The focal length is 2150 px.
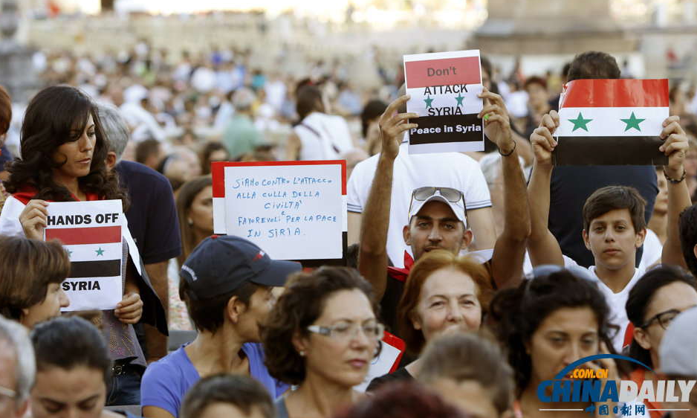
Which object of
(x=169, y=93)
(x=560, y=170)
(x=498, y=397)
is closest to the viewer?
(x=498, y=397)

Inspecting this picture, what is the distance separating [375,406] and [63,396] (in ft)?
8.60

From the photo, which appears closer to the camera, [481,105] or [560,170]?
[481,105]

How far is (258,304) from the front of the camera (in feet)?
28.3

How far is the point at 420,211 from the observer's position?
1036 cm

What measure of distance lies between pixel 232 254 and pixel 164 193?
2343mm

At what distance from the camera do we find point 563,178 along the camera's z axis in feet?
40.3

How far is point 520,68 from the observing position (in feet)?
168

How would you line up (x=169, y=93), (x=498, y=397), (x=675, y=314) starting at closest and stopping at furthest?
(x=498, y=397), (x=675, y=314), (x=169, y=93)

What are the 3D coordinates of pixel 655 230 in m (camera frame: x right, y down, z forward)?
(2.11, 0.15, 14.75)

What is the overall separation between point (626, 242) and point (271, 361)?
132 inches

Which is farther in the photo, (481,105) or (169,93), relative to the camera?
(169,93)

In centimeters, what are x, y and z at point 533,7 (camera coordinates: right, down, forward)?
(475, -518, 5532)

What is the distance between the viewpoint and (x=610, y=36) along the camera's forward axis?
53662 millimetres

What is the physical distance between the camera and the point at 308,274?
26.2 feet

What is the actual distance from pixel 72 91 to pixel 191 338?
279 cm

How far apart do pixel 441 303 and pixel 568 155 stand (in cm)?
200

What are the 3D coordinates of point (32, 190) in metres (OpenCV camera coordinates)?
(-1.44, -0.08, 9.80)

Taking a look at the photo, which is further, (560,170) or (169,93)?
(169,93)

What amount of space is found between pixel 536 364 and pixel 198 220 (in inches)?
272

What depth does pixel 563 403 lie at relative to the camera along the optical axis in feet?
25.1

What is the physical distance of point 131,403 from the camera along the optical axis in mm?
9694

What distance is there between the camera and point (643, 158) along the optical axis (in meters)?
10.4
